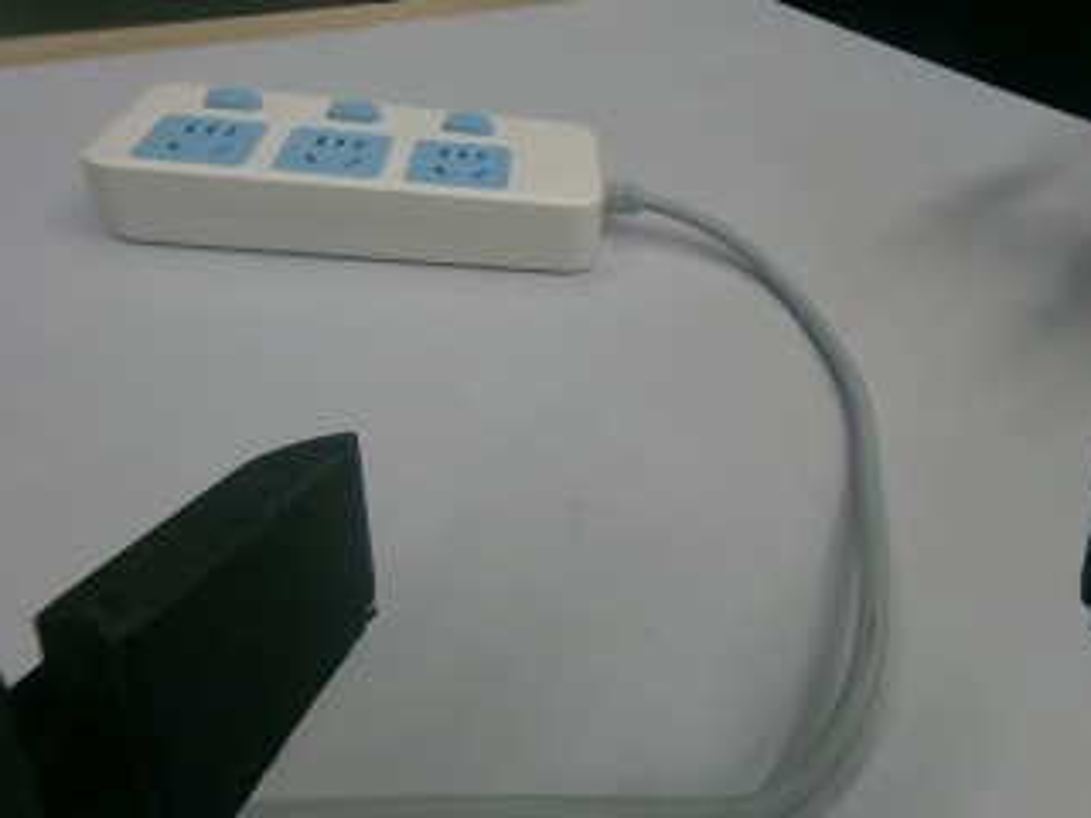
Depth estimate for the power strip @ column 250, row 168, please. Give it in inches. 9.4 inches
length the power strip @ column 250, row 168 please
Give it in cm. 16.4 centimeters
